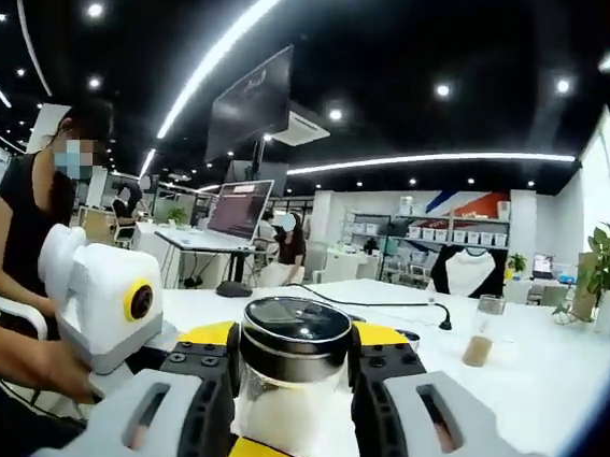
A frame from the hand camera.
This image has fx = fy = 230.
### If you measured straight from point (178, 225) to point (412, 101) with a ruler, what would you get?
355.0 cm

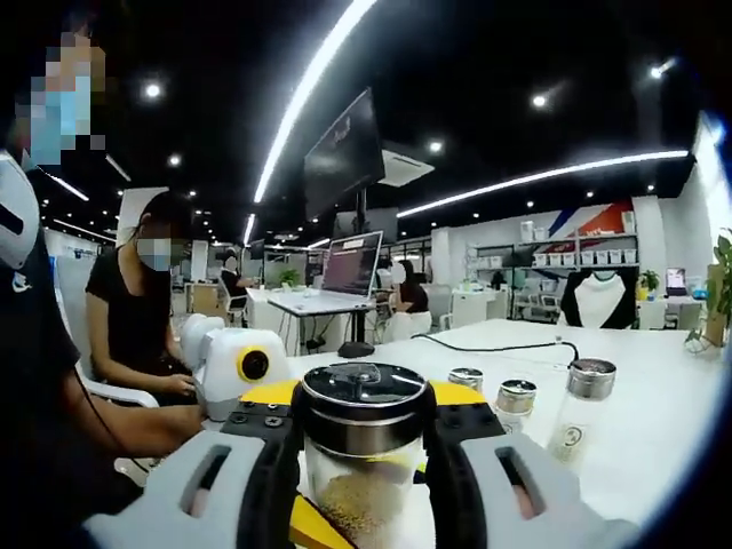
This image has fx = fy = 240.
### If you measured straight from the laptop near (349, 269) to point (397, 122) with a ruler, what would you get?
249.2 cm

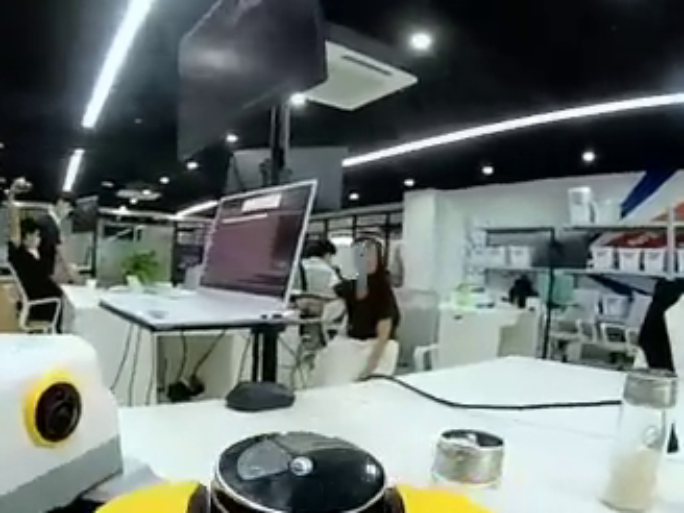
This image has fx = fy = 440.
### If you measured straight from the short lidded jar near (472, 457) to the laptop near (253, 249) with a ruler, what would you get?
68.1 cm

